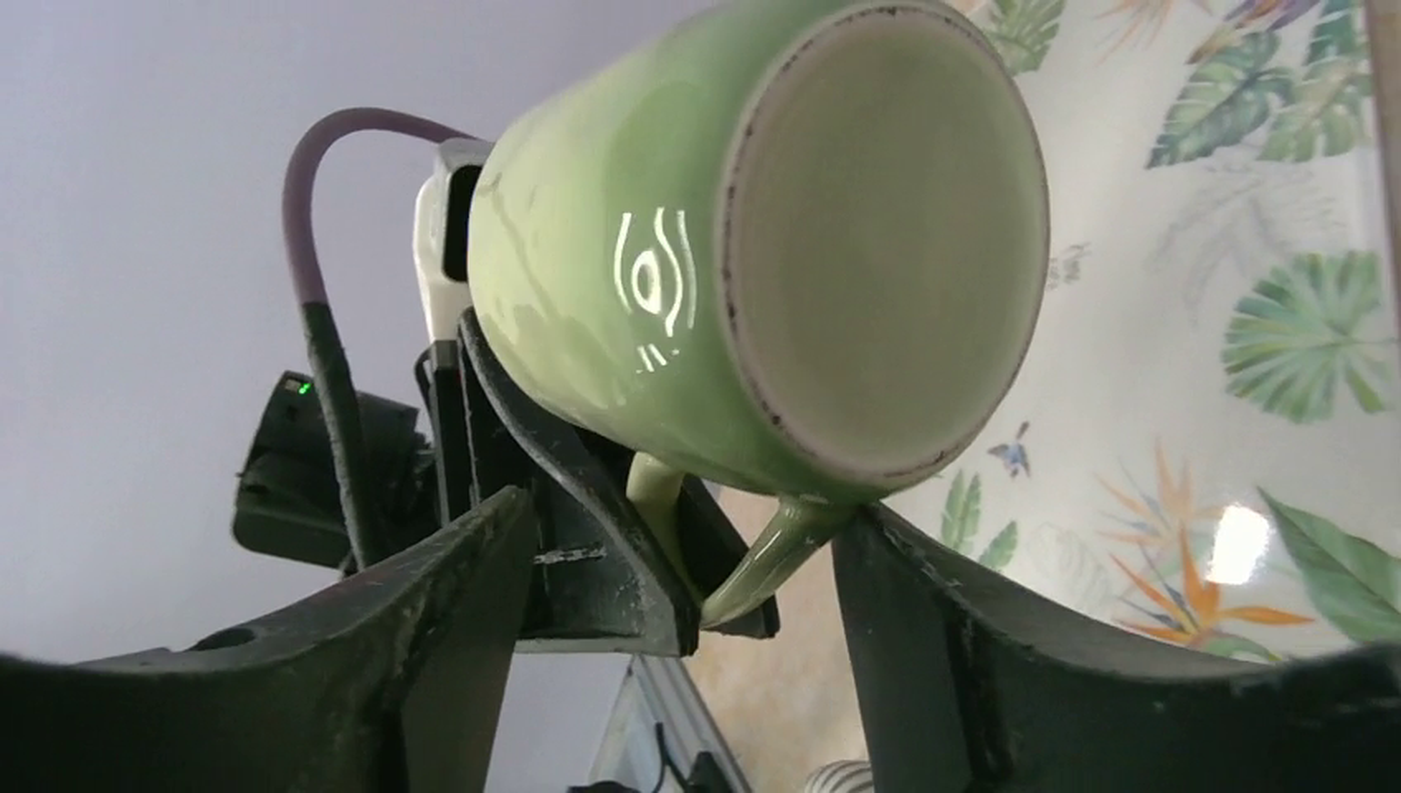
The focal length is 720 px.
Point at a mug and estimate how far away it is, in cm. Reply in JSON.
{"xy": [760, 223], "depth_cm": 9.1}
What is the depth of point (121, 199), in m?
0.562
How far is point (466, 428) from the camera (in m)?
0.214
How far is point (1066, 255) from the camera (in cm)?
40.1
